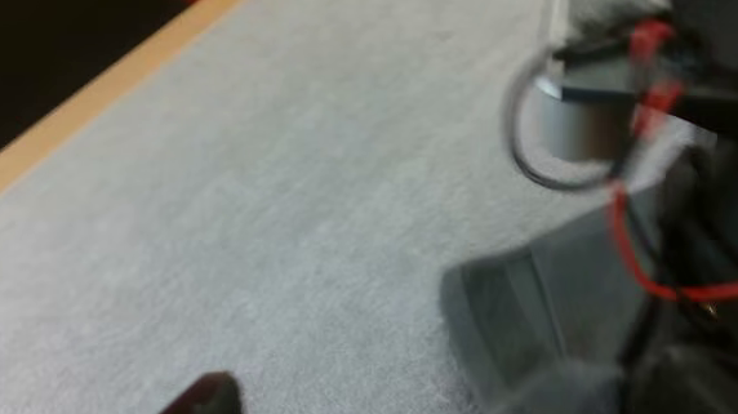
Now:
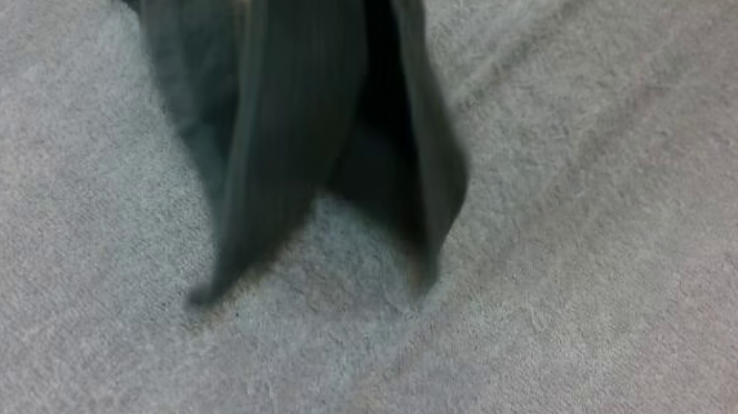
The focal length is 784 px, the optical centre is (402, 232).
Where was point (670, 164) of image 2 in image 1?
out of view
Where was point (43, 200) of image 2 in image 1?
[333, 331]
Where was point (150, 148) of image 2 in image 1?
[414, 288]
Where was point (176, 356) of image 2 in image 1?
out of view
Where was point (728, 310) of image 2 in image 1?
out of view
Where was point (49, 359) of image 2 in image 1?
out of view
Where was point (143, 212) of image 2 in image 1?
[410, 341]
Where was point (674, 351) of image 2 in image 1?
out of view
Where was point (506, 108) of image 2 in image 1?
hidden
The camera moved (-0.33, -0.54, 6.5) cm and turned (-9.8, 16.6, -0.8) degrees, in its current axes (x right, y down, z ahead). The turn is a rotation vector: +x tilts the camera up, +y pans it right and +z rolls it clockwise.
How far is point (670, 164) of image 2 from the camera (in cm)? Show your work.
Match in image 1: out of view, so can't triangulate
Depth ~ 41.9 cm
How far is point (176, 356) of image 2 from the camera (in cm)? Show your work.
Match in image 1: out of view, so can't triangulate
Depth ~ 36.9 cm
